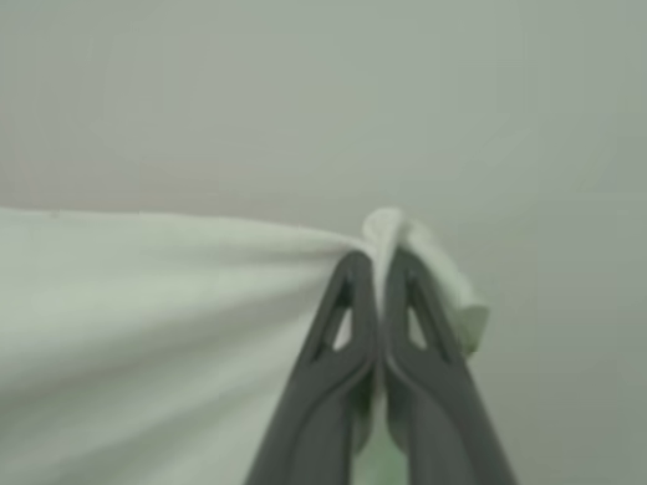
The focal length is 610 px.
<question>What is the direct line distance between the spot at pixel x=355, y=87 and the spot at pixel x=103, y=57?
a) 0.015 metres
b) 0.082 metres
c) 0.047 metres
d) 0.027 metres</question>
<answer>b</answer>
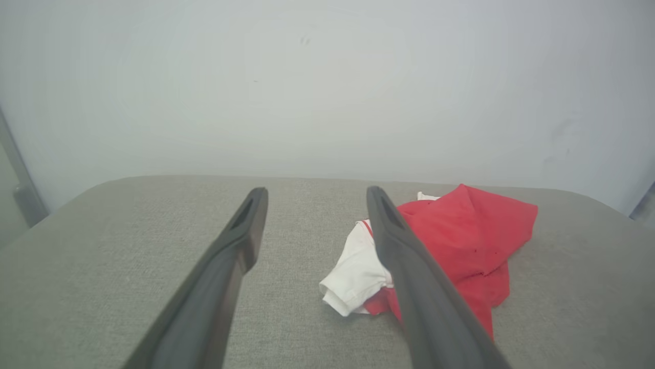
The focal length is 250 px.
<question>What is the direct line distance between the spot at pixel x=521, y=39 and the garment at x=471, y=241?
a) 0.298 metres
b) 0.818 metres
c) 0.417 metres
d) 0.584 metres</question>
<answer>d</answer>
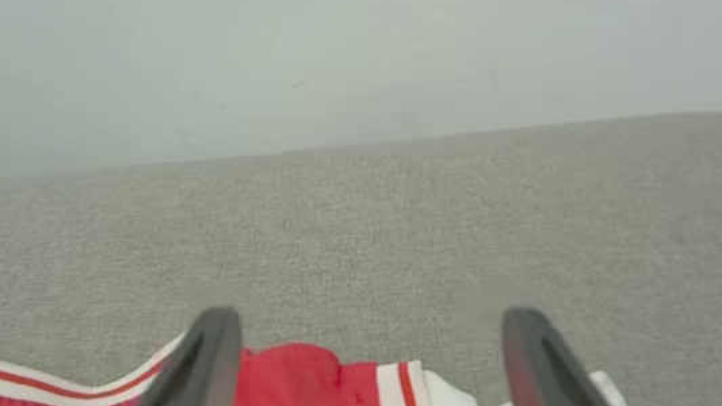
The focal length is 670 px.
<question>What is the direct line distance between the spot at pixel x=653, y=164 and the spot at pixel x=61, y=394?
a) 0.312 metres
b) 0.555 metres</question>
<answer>a</answer>
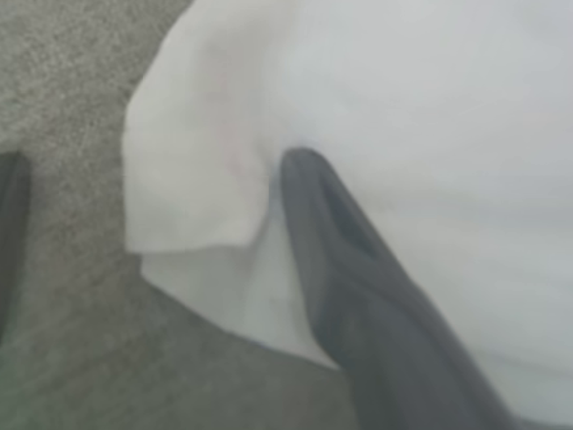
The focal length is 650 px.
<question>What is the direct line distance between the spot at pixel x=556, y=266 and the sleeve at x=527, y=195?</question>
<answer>0.012 metres</answer>
